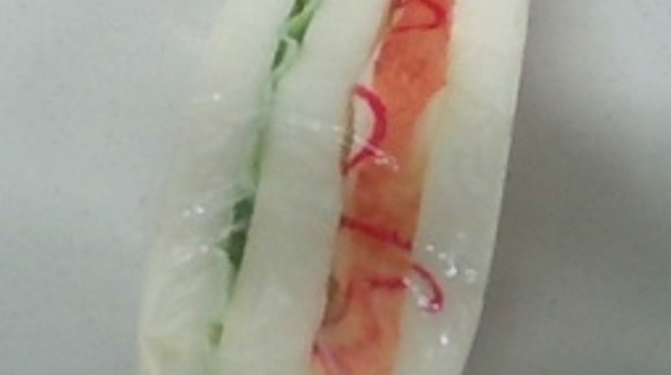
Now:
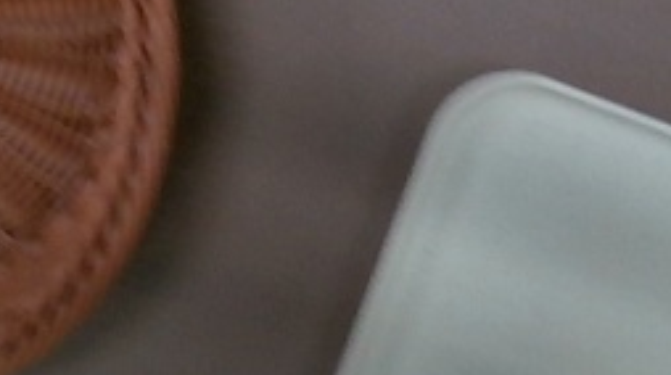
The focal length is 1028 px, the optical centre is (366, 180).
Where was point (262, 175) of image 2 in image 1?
out of view
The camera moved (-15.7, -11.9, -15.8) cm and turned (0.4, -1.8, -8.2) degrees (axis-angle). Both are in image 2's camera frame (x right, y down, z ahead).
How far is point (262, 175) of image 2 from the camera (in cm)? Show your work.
Same point in image 1: out of view, so can't triangulate
Estimated depth ≈ 40.5 cm
